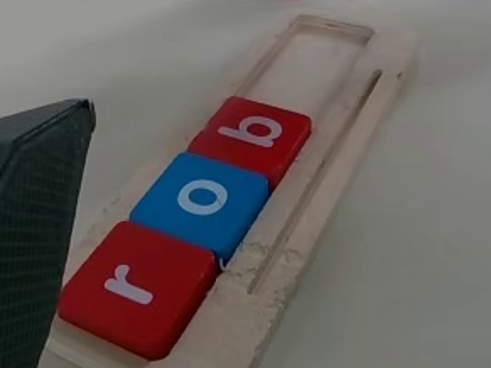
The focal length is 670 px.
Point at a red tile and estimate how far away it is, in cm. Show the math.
Location: (134, 294)
Edge pixels: (112, 341), (161, 235)
Apparent size = √((161 − 112)² + (341 − 235)²) = 117 px
True size ≈ 3.3 cm
Depth = focal length × true size ÷ apparent size = 670 × 3.3 ÷ 117 = 18.9 cm
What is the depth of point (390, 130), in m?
0.252
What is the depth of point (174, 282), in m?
0.183
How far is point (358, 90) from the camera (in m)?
0.267
